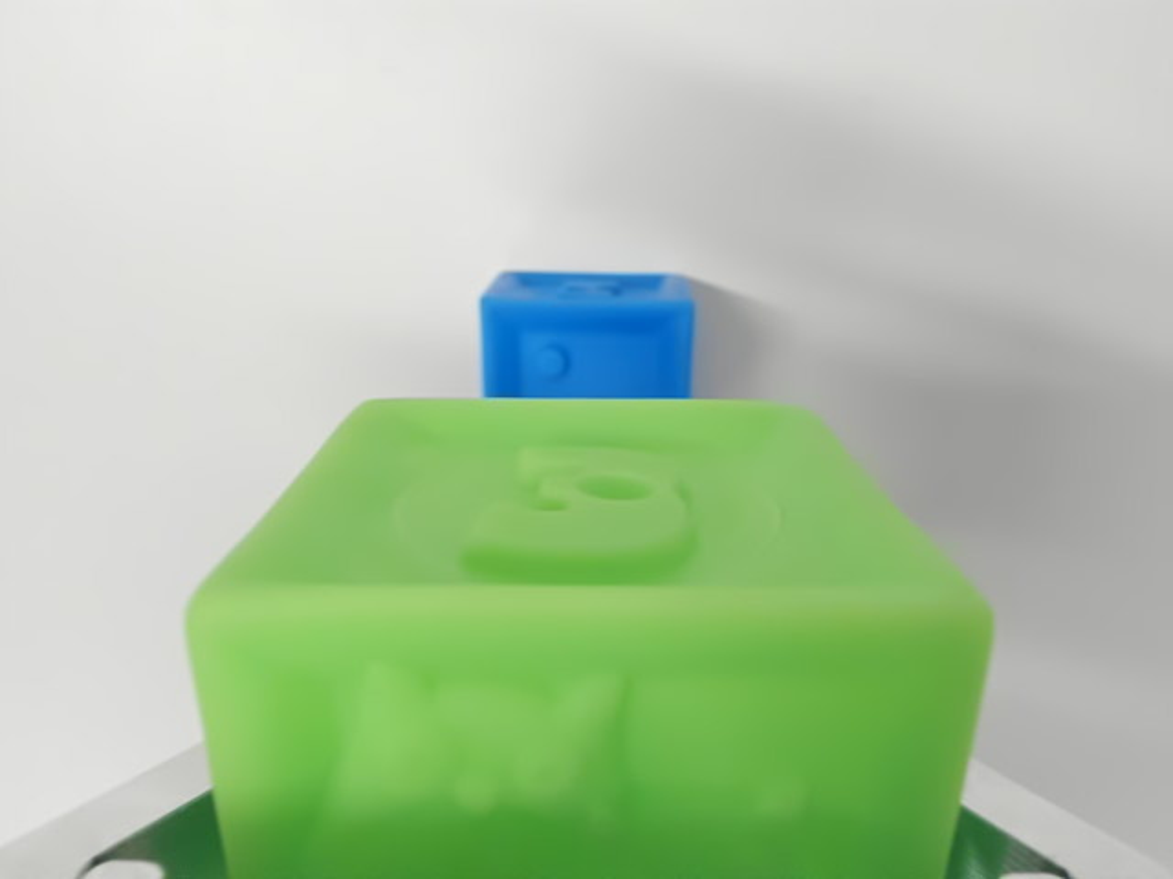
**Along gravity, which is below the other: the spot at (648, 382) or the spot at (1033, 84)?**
The one that's lower is the spot at (1033, 84).

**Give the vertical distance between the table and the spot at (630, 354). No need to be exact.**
Measured up from the table, the spot at (630, 354) is at 5 cm.

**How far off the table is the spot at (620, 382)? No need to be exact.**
Relative to the table, the height of the spot at (620, 382) is 5 cm.

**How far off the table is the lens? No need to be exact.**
The camera is 28 cm above the table.

